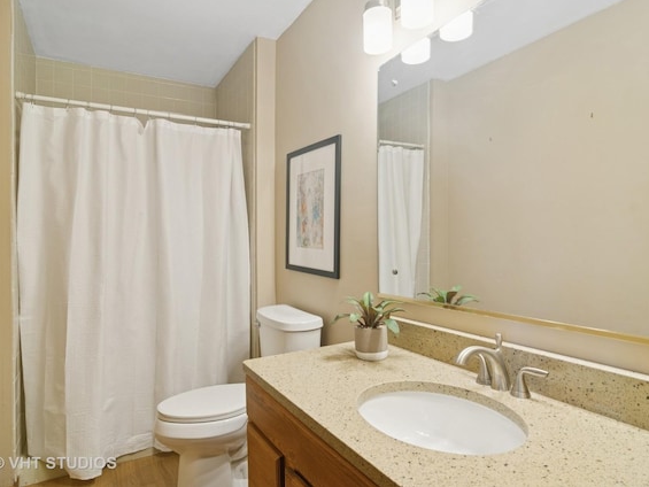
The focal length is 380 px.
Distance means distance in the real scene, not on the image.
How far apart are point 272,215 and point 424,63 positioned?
1.35 m

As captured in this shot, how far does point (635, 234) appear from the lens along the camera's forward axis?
0.81 metres

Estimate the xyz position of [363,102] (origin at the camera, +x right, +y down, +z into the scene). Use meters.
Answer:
(0.16, -0.59, 1.60)

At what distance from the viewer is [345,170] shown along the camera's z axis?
1711mm

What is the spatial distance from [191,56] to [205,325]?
1.81 meters

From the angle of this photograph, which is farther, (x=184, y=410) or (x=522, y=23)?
(x=184, y=410)

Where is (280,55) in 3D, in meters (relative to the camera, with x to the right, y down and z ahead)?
(-0.27, -1.14, 2.32)

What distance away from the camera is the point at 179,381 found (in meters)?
2.20

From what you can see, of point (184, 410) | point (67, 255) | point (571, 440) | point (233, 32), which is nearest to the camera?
point (571, 440)

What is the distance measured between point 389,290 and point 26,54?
2.47 m

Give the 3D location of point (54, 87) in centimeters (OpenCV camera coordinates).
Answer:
(-189, -109, 265)

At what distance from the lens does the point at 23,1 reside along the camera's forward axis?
198 cm

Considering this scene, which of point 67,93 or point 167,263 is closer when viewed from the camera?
point 167,263

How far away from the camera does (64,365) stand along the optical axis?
193 cm

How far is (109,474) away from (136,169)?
64.9 inches

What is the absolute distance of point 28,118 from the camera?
1878mm

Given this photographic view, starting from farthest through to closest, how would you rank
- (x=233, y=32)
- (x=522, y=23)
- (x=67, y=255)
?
1. (x=233, y=32)
2. (x=67, y=255)
3. (x=522, y=23)

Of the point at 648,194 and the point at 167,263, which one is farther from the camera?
the point at 167,263

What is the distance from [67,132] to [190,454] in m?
1.70

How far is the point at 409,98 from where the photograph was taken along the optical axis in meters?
1.37

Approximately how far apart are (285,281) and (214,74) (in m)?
1.74

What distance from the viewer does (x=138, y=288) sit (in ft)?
6.92

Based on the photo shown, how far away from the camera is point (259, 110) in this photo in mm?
2358
